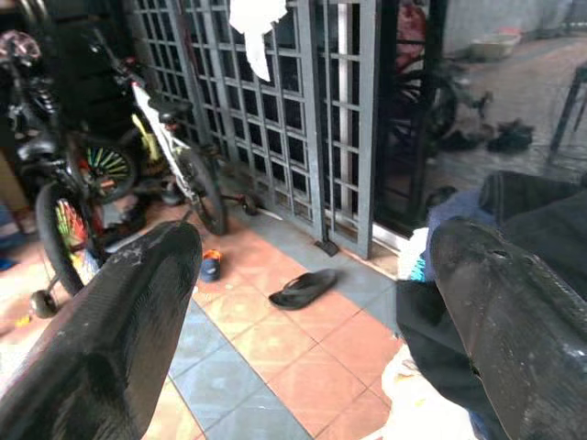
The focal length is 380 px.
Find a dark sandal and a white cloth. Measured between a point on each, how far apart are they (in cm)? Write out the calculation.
Dark sandal: pixel (303, 287), depth ~ 121.4 cm
White cloth: pixel (259, 24), depth ~ 115.9 cm
Difference in the image plane ~ 83.7 cm
Depth difference = 121.4 - 115.9 = 5.5 cm
Straight-line distance = sqrt(difference in the image plane**2 + depth difference**2) = sqrt(83.7**2 + 5.5**2) = 83.9 cm
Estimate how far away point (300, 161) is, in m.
1.379
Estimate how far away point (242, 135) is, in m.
1.583
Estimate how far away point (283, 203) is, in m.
1.552
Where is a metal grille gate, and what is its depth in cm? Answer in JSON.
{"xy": [303, 101], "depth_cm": 119.7}
